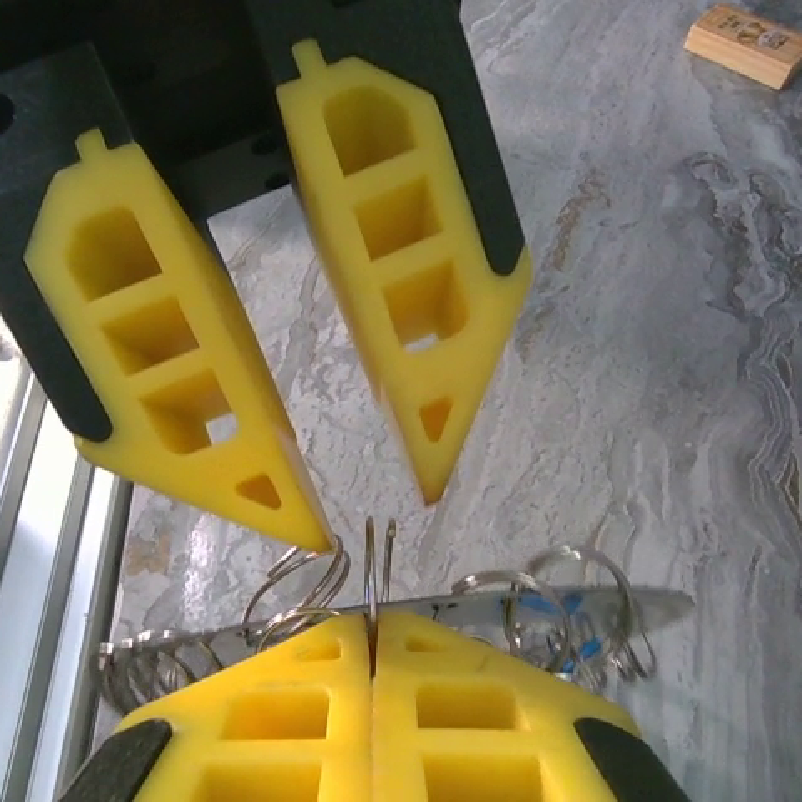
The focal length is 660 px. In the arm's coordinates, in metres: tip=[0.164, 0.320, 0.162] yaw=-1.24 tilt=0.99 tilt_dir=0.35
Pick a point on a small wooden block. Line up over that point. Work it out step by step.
Small wooden block: pixel (751, 45)
Going straight down, the gripper lands at: (391, 734)
Gap right in the image ≈ 0.208 m
Gap up in the image ≈ 0.326 m
Image right, in the arm's axes = (cos(yaw), sin(yaw)) = (cos(-1.24), sin(-1.24)) = (0.325, -0.946)
Image up, in the arm's axes = (-sin(yaw), cos(yaw)) = (0.946, 0.325)
Move = gap right * image right + gap up * image up = 0.208 * (0.325, -0.946) + 0.326 * (0.946, 0.325) = (0.376, -0.091) m
Goal = tip + move = (0.164, 0.320) + (0.376, -0.091) = (0.540, 0.229) m
Distance to move = sqrt(0.376^2 + (-0.091)^2) = 0.387 m
Lined up before moving (within 0.02 m)? 0.387 >= 0.02, so no
